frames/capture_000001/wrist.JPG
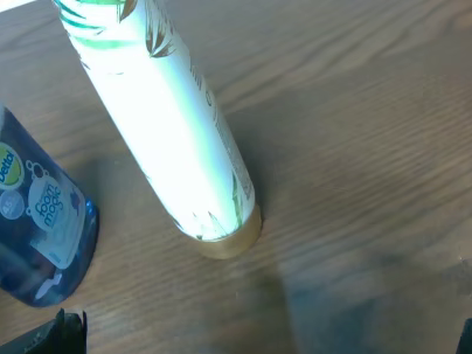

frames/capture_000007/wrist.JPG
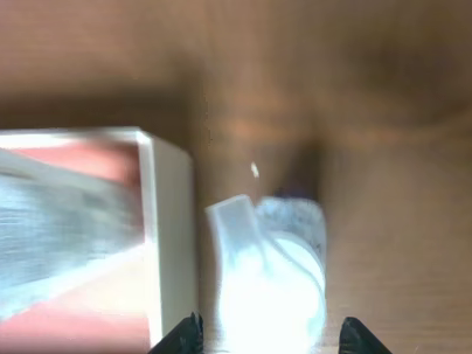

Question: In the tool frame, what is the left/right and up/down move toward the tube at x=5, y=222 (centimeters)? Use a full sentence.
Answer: Lining the jaws up with the tube at x=5, y=222 requires a translation of 9.2 cm to the left and 1.3 cm up.

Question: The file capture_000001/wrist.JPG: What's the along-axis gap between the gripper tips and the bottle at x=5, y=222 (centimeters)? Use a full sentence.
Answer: Depth-wise, along the approach, the bottle at x=5, y=222 lies in front of the fingers by 9.2 cm.

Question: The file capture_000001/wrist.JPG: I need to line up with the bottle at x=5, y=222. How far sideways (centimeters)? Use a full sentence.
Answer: The left-right offset of the bottle at x=5, y=222 with respect to the end effector is 13.1 cm to the left.

